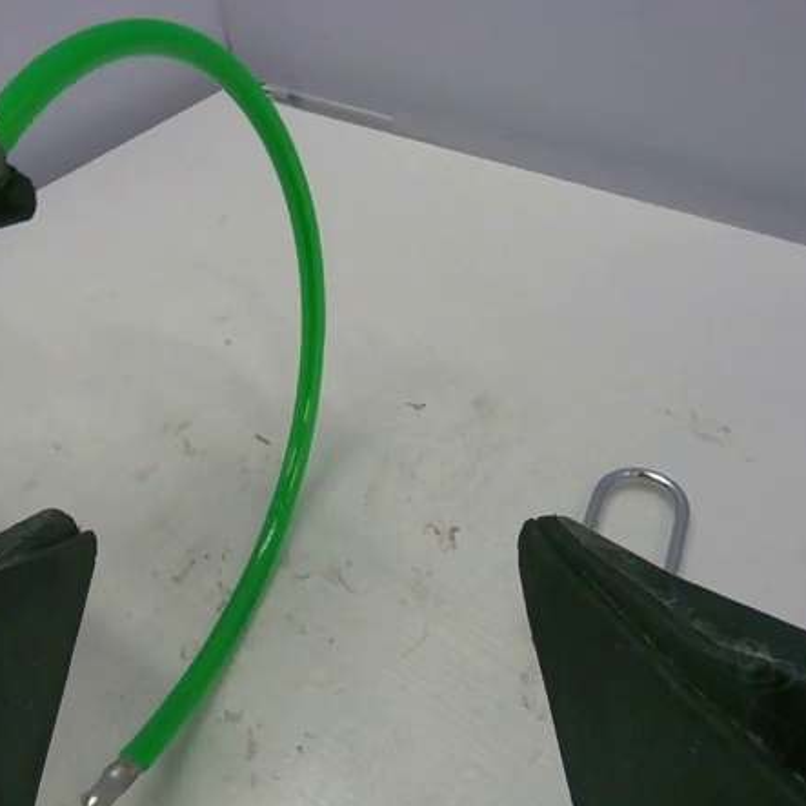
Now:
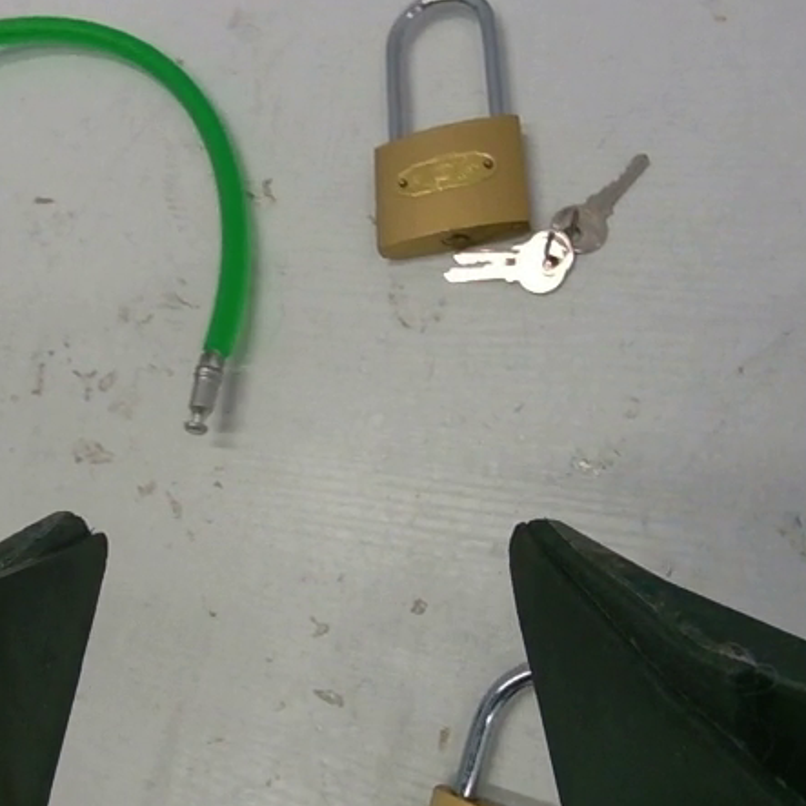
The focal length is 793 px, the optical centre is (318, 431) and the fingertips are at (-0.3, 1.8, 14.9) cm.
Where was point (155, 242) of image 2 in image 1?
[341, 524]
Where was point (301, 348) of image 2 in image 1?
[425, 674]
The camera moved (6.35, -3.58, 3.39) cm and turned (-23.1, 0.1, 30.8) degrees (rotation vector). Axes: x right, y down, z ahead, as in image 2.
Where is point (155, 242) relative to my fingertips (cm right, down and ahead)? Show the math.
Same point in image 1: (341, 524)
Lens distortion: small
Corrected for the turn = (341, 524) rotated by (23.1, -0.1, -30.8) degrees = (299, 187)
Shift in x = 299 - 155 = 144 px
Pixels from centre = 299 - 318 = -19 px
Depth = (focal length * move right - pixels from centre * move ahead) / shift = (793 * 6.35 - (-19) * 3.39) / 144 = (5035.55 - (-64.41)) / 144 = 5099.96 / 144 = 35.4 cm
Right of the camera = (x - centre x) * depth / focal length = (155 - 318) * 35.4 / 793 = -7.3 cm
Down from the camera = (y - centre y) * depth / focal length = (242 - 431) * 35.4 / 793 = -8.4 cm
Offset = (right, down, depth) - fingertips = (-7.3, -8.4, 35.4) - (-0.3, 1.8, 14.9) = (-7.0, -10.2, 20.5) cm
Between the fingers? no
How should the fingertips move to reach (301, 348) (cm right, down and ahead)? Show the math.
Same point in image 1: (425, 674)
Lens distortion: small
Corrected for the turn = (425, 674) rotated by (23.1, -0.1, -30.8) degrees = (444, 276)
Shift in x = 444 - 301 = 143 px
Pixels from centre = 444 - 318 = 126 px
Depth = (focal length * move right - pixels from centre * move ahead) / shift = (793 * 6.35 - 126 * 3.39) / 143 = (5035.55 - 427.14) / 143 = 4608.41 / 143 = 32.2 cm
Right of the camera = (x - centre x) * depth / focal length = (301 - 318) * 32.2 / 793 = -0.7 cm
Down from the camera = (y - centre y) * depth / focal length = (348 - 431) * 32.2 / 793 = -3.4 cm
Offset = (right, down, depth) - fingertips = (-0.7, -3.4, 32.2) - (-0.3, 1.8, 14.9) = (-0.4, -5.2, 17.3) cm
Between the fingers? no
